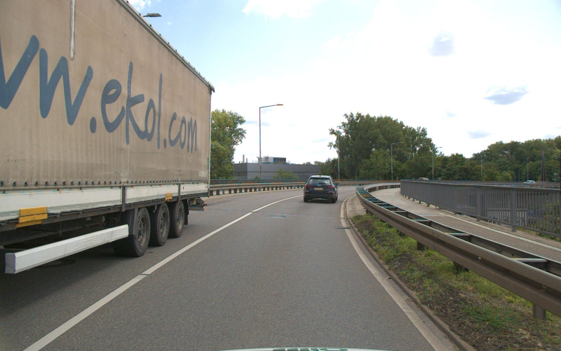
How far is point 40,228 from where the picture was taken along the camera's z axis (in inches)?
197

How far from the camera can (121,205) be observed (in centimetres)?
718

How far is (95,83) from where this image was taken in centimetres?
639

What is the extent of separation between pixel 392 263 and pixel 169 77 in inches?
225

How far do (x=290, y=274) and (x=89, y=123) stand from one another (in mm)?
3713

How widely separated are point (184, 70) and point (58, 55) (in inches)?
229

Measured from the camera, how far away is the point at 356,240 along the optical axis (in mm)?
11311

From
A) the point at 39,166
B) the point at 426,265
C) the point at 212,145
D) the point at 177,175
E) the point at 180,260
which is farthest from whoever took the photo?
the point at 212,145

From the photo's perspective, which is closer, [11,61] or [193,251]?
[11,61]

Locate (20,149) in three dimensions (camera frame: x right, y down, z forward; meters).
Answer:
(-2.59, -0.21, 4.61)

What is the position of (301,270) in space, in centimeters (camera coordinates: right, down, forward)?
(28, 155, 787)

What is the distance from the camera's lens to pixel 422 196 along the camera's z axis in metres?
22.1

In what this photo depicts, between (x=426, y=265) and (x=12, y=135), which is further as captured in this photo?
(x=426, y=265)

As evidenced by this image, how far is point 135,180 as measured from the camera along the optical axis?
773 centimetres

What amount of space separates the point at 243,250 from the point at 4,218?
582 cm

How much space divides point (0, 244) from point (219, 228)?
8.81 metres

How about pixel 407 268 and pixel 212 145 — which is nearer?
pixel 407 268

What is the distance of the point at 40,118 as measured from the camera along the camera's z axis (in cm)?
499

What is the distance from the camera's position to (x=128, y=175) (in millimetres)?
7465

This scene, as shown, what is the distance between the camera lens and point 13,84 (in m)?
4.52

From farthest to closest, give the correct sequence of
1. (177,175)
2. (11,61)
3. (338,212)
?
1. (338,212)
2. (177,175)
3. (11,61)

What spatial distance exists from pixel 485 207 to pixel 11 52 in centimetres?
1193

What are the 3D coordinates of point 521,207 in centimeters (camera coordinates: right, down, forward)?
(538, 76, 1074)
